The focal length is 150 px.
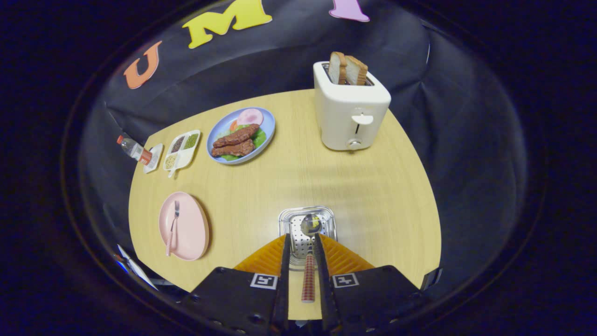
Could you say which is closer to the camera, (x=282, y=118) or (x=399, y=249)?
(x=399, y=249)

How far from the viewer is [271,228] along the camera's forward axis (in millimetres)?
277

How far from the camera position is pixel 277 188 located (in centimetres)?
32.0

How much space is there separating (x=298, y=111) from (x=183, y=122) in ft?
1.793

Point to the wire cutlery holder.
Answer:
[298,248]

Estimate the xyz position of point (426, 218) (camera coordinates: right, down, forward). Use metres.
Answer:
(0.288, 0.127, 0.242)

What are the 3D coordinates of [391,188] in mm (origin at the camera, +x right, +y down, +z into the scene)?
(197, 44, 292)

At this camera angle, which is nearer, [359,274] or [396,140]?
[359,274]

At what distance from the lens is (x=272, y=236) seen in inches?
10.59

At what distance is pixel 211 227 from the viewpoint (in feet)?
0.916

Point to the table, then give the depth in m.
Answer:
(327,178), 0.321 m

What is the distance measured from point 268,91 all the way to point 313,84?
0.662ft

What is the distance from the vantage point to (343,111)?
0.224 meters

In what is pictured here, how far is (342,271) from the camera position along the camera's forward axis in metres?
0.074

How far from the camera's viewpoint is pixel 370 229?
257 mm

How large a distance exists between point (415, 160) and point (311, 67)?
554mm

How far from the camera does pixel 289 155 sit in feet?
1.173

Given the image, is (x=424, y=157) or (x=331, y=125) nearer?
(x=331, y=125)

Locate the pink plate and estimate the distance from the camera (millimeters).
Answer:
[183, 226], 272 millimeters

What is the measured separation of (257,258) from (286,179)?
0.243 metres
